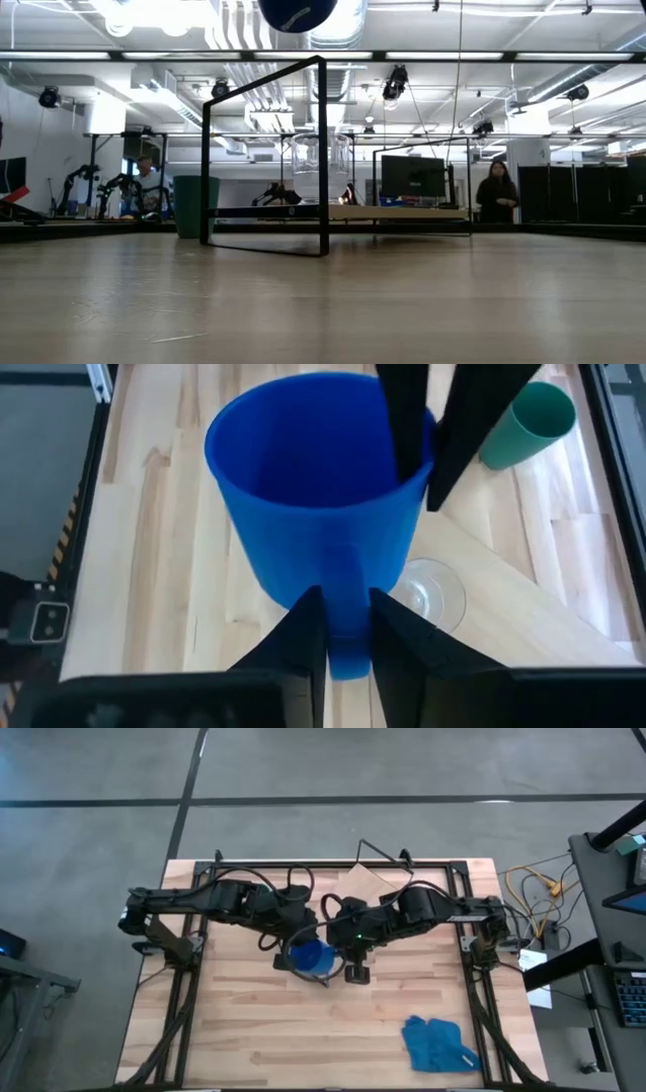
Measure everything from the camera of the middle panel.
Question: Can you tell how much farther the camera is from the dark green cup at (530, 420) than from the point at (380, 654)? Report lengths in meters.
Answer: About 0.335 metres

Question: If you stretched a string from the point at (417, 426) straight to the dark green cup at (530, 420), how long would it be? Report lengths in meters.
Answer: About 0.420 metres

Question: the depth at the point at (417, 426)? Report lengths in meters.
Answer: About 0.101 metres

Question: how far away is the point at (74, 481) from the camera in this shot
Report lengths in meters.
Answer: About 0.433 metres

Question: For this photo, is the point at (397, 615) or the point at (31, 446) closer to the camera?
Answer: The point at (397, 615)

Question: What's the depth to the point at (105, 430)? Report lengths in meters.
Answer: About 0.461 metres

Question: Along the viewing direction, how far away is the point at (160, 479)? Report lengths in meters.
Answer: About 0.444 metres

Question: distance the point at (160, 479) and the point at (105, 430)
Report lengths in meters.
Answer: About 0.115 metres

